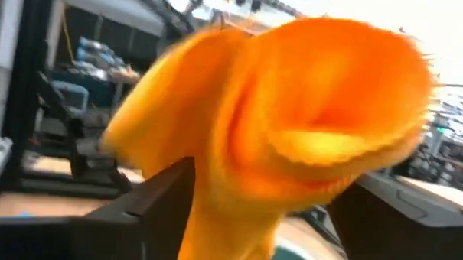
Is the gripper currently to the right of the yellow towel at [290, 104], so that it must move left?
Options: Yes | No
No

